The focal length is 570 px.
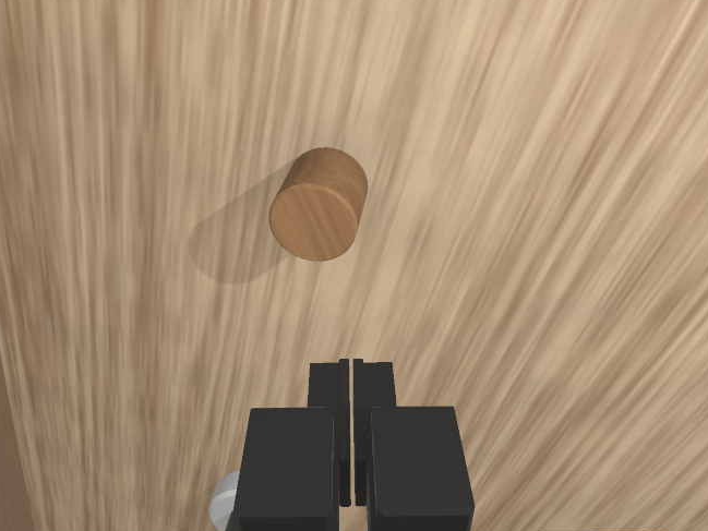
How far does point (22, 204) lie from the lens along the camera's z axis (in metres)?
0.324

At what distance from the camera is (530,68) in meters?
0.242

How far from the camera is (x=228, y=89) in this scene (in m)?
0.266

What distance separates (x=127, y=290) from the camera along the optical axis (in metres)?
0.351

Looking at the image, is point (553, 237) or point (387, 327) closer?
point (553, 237)

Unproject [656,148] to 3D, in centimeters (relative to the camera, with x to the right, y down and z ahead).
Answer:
(13.4, -5.2, 25.4)

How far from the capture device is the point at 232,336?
360 millimetres

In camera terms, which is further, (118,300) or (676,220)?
(118,300)

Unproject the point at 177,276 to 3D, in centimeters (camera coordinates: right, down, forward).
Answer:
(-10.5, 0.7, 33.8)

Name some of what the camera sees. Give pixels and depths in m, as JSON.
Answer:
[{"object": "cylinder", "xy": [320, 205], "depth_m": 0.248}]

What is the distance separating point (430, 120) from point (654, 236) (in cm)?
12.3

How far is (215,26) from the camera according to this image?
250 mm

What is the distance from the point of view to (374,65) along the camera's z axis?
250 millimetres

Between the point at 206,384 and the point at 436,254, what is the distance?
0.627 feet

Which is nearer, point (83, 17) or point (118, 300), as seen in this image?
point (83, 17)

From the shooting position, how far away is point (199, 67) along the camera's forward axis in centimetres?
26.2

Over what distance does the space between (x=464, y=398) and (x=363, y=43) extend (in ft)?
0.736

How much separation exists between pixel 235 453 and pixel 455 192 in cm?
27.3
